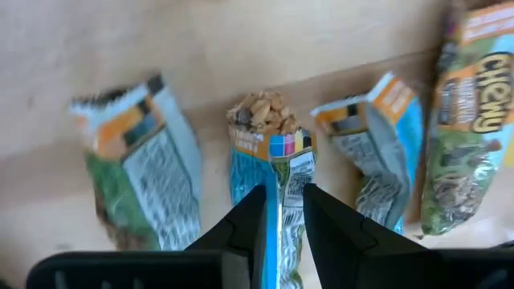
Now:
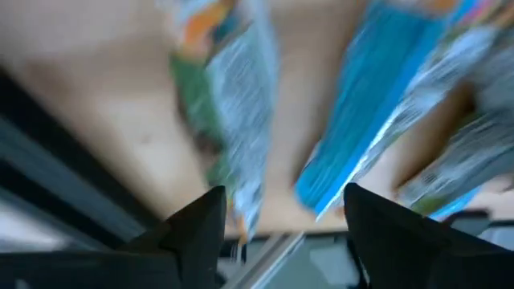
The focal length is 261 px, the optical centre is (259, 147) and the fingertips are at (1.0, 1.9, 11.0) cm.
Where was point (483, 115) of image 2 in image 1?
[370, 178]
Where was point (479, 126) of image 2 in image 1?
[370, 188]
